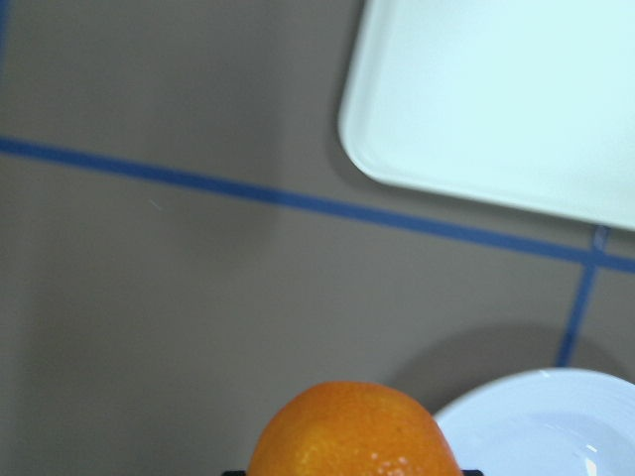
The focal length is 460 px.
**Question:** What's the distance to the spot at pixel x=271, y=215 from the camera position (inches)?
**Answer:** 11.6 in

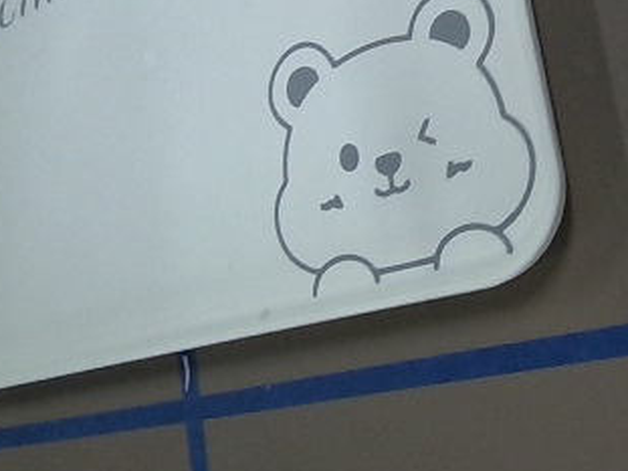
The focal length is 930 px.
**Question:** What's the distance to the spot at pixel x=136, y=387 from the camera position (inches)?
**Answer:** 17.0 in

